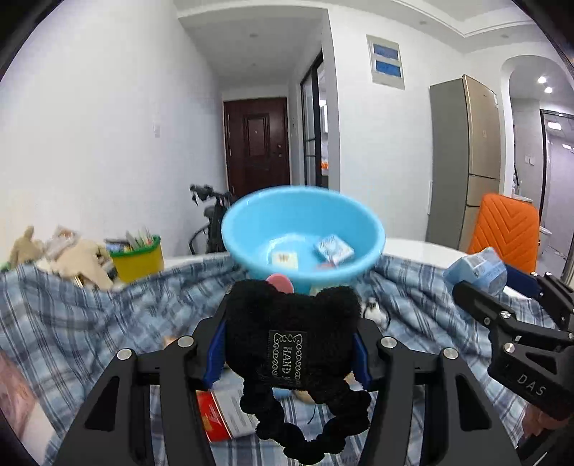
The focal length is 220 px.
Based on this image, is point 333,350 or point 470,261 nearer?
point 333,350

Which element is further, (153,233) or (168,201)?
(168,201)

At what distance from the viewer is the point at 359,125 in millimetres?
1452

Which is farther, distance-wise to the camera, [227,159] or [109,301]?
[227,159]

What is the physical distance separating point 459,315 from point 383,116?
1685 mm

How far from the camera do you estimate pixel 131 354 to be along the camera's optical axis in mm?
60

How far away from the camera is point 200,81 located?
6.202 feet

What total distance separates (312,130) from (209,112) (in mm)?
1395

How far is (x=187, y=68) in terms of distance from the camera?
4.671 feet

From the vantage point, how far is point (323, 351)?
8.1 cm

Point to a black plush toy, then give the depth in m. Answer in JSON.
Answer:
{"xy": [292, 330], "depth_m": 0.086}

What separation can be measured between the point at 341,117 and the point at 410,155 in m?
0.694

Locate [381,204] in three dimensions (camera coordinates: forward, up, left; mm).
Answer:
(1713, 316, -792)

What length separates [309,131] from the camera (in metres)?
2.678

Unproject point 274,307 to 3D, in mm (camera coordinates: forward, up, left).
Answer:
(92, -28, 5)

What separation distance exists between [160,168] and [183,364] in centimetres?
149.7

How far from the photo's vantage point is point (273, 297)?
9.5cm

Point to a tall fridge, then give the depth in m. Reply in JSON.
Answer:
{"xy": [466, 158], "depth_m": 1.168}

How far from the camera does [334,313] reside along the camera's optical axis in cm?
8.9
